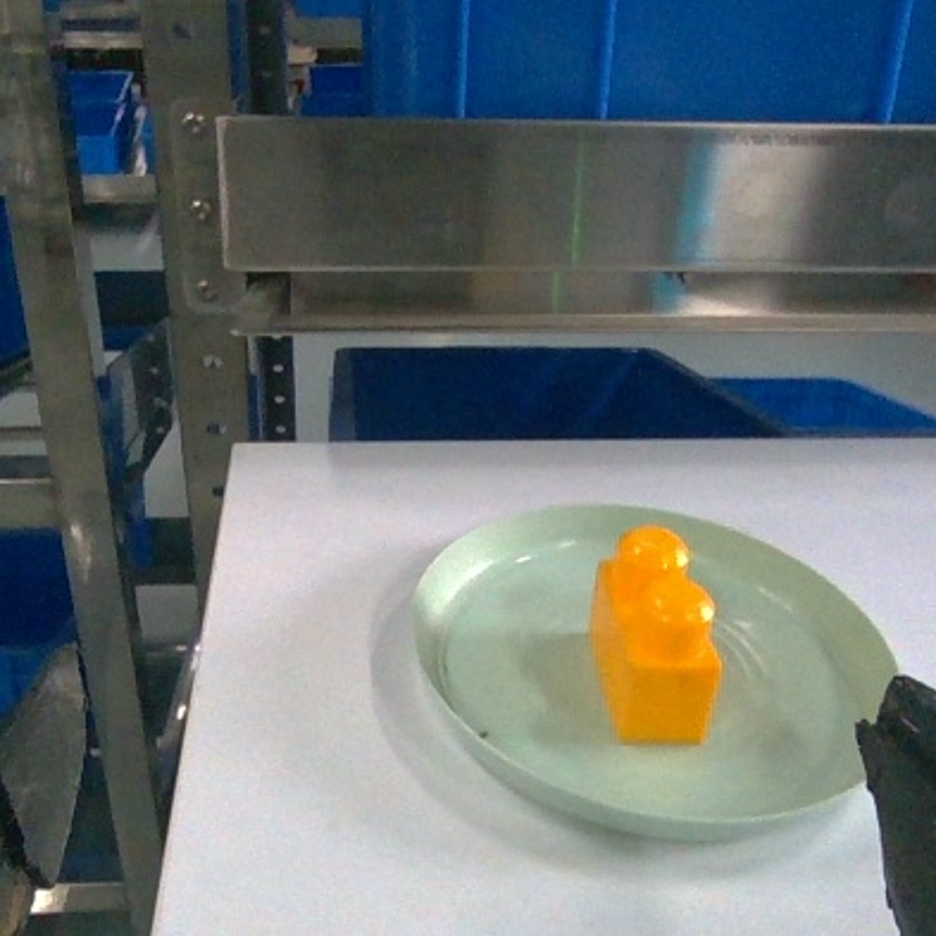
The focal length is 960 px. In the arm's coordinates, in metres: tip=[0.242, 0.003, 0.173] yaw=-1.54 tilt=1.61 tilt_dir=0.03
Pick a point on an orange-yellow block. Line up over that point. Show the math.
Orange-yellow block: pixel (651, 615)
Spot straight below the gripper: below the picture
Error right in the picture ≈ 0.082 m
Error up in the picture ≈ 0.189 m
Picture right, in the arm's axes = (cos(yaw), sin(yaw)) = (cos(-1.54), sin(-1.54)) = (0.031, -1.000)
Picture up, in the arm's axes = (-sin(yaw), cos(yaw)) = (1.000, 0.031)
Move = error right · picture right + error up · picture up = 0.082 · (0.031, -1.000) + 0.189 · (1.000, 0.031) = (0.192, -0.076) m
Goal = tip + move = (0.242, 0.003) + (0.192, -0.076) = (0.434, -0.073) m
Length of the move = √(0.192² + (-0.076)²) = 0.206 m
Lined up already (within 0.02 m)? 0.206 ≥ 0.02, so no
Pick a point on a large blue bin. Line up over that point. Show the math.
Large blue bin: pixel (677, 20)
Spot straight below the gripper: below the picture
Error right in the picture ≈ 0.126 m
Error up in the picture ≈ 0.405 m
Picture right, in the arm's axes = (cos(yaw), sin(yaw)) = (cos(-1.54), sin(-1.54)) = (0.031, -1.000)
Picture up, in the arm's axes = (-sin(yaw), cos(yaw)) = (1.000, 0.031)
Move = error right · picture right + error up · picture up = 0.126 · (0.031, -1.000) + 0.405 · (1.000, 0.031) = (0.409, -0.113) m
Goal = tip + move = (0.242, 0.003) + (0.409, -0.113) = (0.651, -0.110) m
Length of the move = √(0.409² + (-0.113)²) = 0.424 m
Lined up already (within 0.02 m)? 0.424 ≥ 0.02, so no
